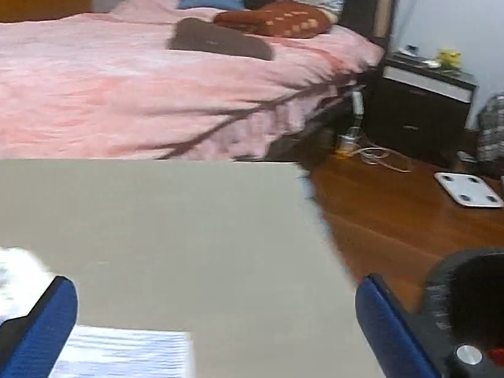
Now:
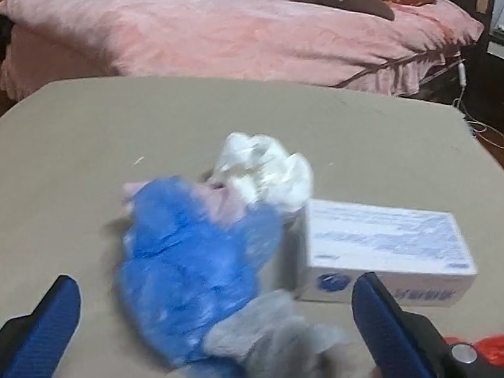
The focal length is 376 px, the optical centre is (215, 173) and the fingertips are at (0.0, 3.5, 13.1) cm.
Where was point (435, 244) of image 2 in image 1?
[145, 373]
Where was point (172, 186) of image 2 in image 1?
out of view
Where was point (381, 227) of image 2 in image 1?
[91, 353]
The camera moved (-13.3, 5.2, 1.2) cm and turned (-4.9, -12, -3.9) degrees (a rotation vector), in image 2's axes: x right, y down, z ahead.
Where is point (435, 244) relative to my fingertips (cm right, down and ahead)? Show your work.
Same point in image 1: (145, 373)
Lens distortion: too large to triangulate
Estimated depth: about 18.8 cm
Right of the camera: about 12.7 cm
Down from the camera: about 4.1 cm
From the fingertips = (right, down, depth) - fingertips = (12.7, 4.1, 18.8) - (0.0, 3.5, 13.1) = (12.7, 0.6, 5.7) cm
Between the fingers? no
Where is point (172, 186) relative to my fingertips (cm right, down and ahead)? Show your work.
Same point in image 1: out of view, so can't triangulate
Estimated depth: about 20.3 cm
Right of the camera = (x - centre x) * depth / focal length = (172 - 215) * 20.3 / 376 = -2.3 cm
Down from the camera = (y - centre y) * depth / focal length = (186 - 173) * 20.3 / 376 = 0.7 cm
From the fingertips = (right, down, depth) - fingertips = (-2.3, 0.7, 20.3) - (0.0, 3.5, 13.1) = (-2.3, -2.8, 7.2) cm
Between the fingers? no
